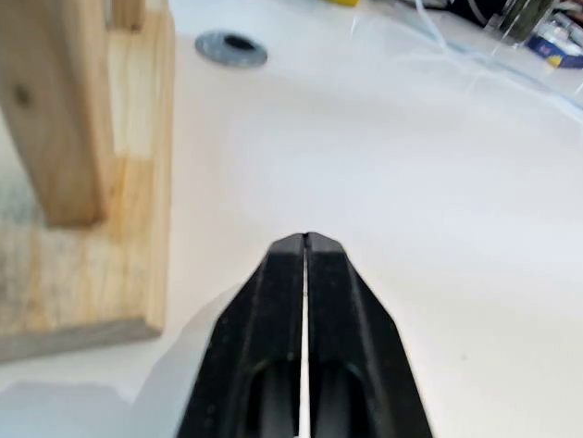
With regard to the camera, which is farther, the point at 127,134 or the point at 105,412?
the point at 127,134

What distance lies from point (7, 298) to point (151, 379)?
47 mm

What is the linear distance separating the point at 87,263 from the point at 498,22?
70.0 cm

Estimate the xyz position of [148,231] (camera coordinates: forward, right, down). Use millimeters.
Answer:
(98, -49, 5)

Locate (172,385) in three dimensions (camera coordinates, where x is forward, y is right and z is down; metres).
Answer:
(0.093, -0.040, 0.056)

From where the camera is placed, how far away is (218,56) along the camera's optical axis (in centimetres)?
23.0

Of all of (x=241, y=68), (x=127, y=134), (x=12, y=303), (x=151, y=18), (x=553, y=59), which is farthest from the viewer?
(x=553, y=59)

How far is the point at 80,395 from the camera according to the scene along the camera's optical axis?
0.285 feet

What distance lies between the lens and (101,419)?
0.084m

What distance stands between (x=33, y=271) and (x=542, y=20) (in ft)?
2.342

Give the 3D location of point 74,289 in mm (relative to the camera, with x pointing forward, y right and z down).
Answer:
(81, -62, 20)

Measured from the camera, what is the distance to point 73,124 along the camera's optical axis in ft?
0.224

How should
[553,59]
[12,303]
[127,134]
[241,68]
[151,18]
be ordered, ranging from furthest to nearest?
[553,59], [241,68], [151,18], [127,134], [12,303]

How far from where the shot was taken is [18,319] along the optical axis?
0.248 feet

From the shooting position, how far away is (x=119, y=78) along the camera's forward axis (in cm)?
14.3

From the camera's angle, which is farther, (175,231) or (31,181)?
(175,231)

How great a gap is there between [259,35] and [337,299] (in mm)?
293

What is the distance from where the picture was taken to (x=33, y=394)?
0.278 feet

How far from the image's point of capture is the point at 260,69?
0.781 feet

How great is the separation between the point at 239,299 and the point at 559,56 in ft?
2.272

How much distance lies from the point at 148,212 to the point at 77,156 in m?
0.032

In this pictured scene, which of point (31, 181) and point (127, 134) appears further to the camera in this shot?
point (127, 134)

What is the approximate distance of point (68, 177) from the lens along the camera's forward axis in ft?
0.260
